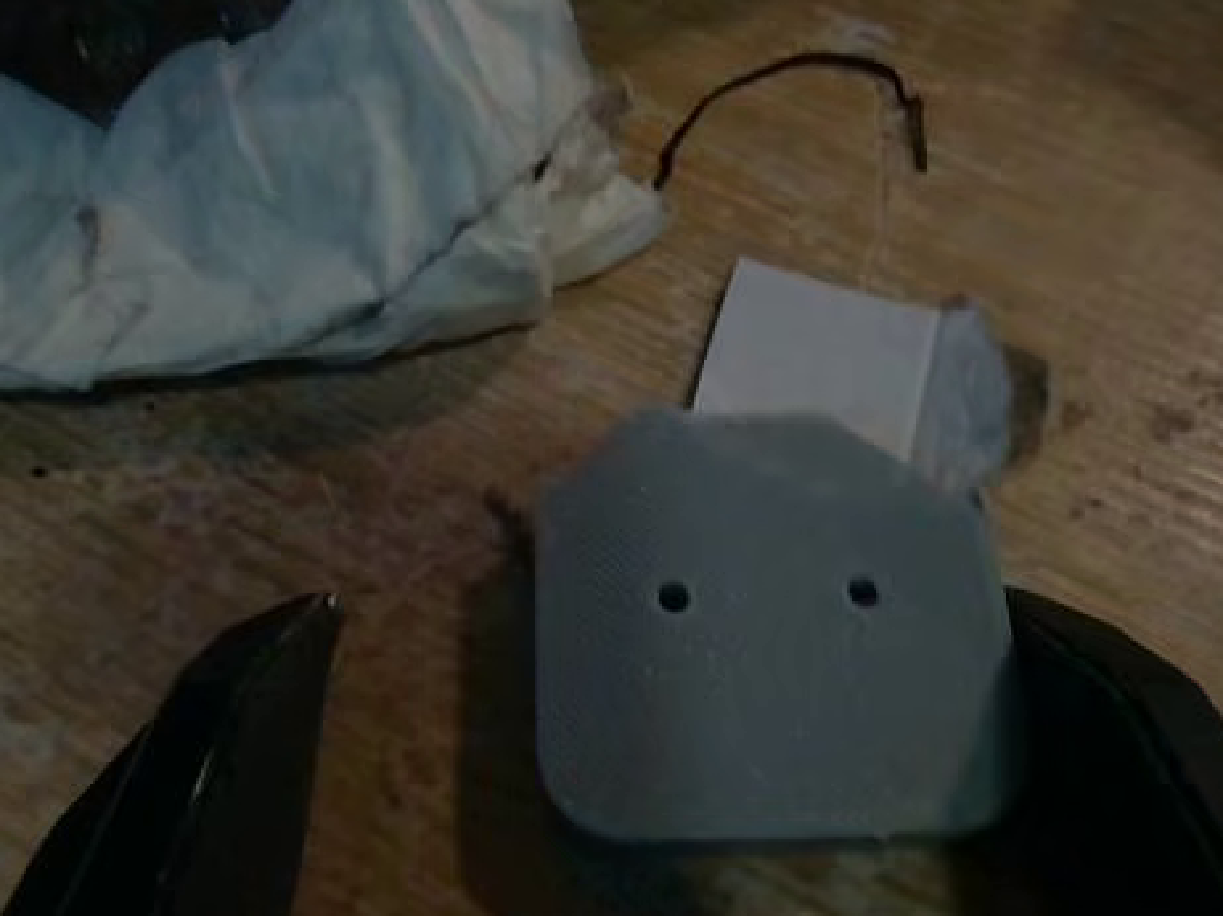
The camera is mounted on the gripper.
Any idea how wide the small grey plate at (766, 623) is? (Unit: cm) Reply in plain English. Side to side, the width of the small grey plate at (766, 623) is about 4.2 cm.
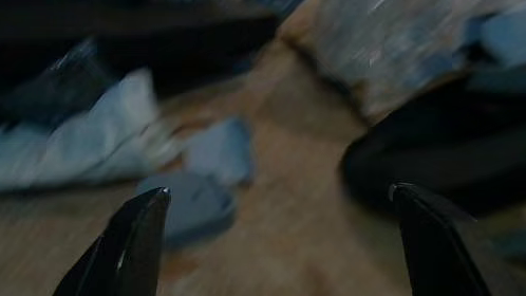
Any idea how wide the small scrap at (218, 154) is? (Unit: cm) Reply in plain English. Side to side, the width of the small scrap at (218, 154) is about 3.2 cm.
